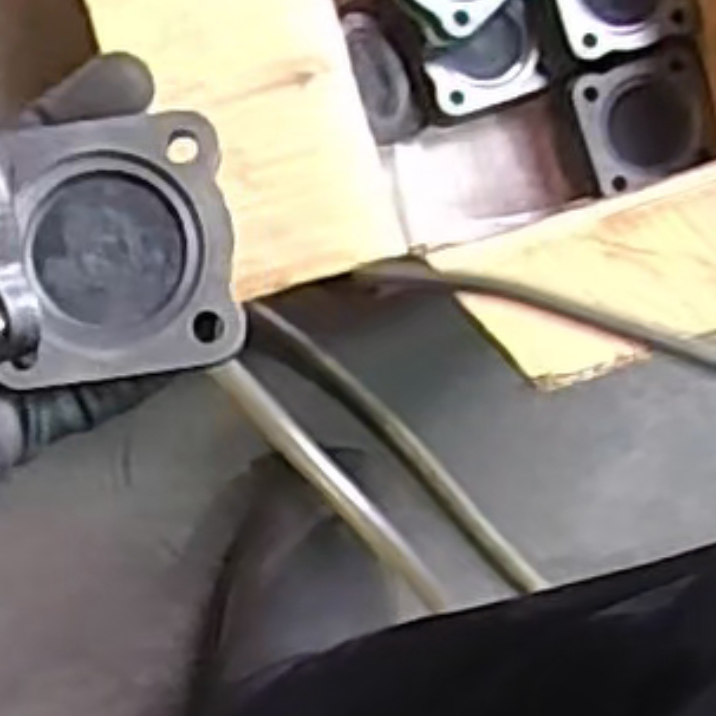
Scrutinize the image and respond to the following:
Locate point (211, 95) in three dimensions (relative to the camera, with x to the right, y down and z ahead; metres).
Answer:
(-0.063, -0.112, 0.638)

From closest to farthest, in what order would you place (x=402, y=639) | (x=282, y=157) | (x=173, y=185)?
(x=173, y=185)
(x=402, y=639)
(x=282, y=157)

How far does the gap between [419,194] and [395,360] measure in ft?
0.294

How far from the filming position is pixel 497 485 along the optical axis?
0.806 meters

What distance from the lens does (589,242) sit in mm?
642

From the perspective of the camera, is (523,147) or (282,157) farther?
(523,147)

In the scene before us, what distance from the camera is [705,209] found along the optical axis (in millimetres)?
651

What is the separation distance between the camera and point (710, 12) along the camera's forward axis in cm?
75.5

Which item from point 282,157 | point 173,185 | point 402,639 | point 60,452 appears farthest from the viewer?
point 60,452

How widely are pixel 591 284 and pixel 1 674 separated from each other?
364 millimetres

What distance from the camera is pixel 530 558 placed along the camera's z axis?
79.2 centimetres

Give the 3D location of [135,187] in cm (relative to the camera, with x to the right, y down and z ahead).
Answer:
(-6.0, -4.5, 39.6)

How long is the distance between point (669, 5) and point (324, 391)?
267 mm

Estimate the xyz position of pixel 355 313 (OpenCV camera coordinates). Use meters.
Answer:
(-0.001, -0.024, 0.793)

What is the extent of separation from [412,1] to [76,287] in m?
0.411

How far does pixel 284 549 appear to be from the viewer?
0.731m

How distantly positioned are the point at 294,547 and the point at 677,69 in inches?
12.50

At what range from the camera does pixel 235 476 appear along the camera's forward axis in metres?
0.797

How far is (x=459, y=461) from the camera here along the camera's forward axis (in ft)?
2.654

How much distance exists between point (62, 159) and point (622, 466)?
487mm

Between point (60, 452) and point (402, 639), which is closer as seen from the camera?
point (402, 639)

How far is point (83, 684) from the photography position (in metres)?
0.747
